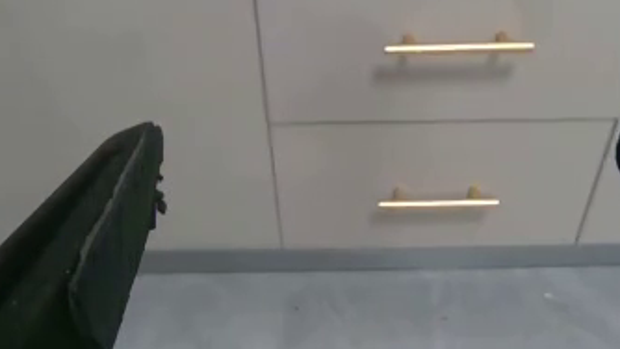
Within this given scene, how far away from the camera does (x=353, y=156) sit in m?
0.754

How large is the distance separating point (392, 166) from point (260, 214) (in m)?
0.191

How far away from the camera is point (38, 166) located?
78.6 cm

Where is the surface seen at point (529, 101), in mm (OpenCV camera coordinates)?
(254, -84, 690)

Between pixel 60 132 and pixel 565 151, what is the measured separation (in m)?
0.610

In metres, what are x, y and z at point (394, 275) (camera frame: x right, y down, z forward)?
(0.132, 0.156, 0.949)

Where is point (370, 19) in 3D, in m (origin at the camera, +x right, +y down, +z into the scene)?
(0.064, -0.161, 0.632)

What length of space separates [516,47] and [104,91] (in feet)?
1.496

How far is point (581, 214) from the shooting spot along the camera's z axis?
80.9cm

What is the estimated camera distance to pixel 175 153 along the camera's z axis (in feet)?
2.503

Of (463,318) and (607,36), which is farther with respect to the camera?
(463,318)

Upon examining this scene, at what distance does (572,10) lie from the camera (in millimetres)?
616

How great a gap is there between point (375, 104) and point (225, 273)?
412 mm

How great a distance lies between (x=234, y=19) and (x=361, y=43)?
0.441 feet

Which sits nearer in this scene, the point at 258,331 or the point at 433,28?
the point at 433,28

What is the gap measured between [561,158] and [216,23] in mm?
445

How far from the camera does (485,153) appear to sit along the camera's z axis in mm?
742

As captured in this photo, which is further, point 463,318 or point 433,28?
point 463,318

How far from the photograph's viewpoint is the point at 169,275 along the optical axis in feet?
3.203

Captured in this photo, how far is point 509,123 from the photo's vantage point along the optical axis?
2.334 ft

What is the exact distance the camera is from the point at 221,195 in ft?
2.654
